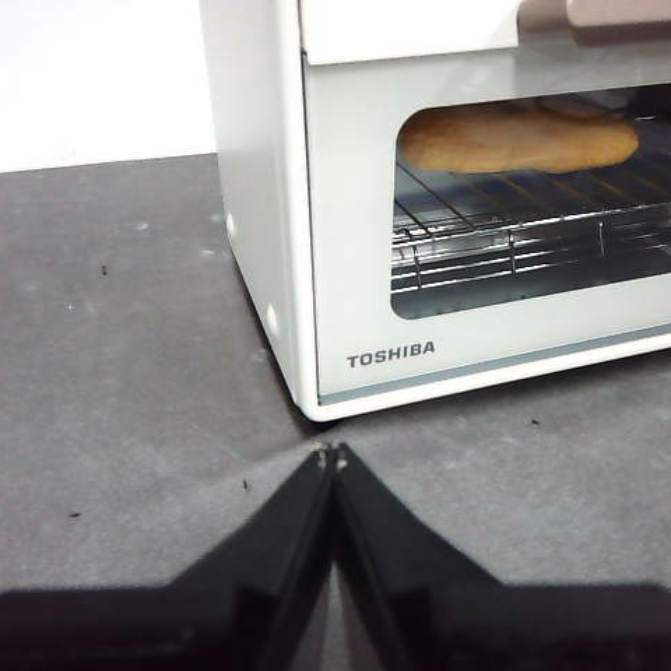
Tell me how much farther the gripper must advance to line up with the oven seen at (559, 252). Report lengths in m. 0.296m.
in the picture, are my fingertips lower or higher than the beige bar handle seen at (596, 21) Lower.
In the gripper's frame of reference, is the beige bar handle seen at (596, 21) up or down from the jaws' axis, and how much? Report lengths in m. Up by 0.092m.
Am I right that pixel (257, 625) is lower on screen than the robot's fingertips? Yes.
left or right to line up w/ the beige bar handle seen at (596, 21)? Right.
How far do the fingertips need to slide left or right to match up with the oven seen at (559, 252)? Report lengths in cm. Right by 14.5cm.
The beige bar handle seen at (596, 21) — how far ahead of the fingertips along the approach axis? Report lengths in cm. 10.6cm.
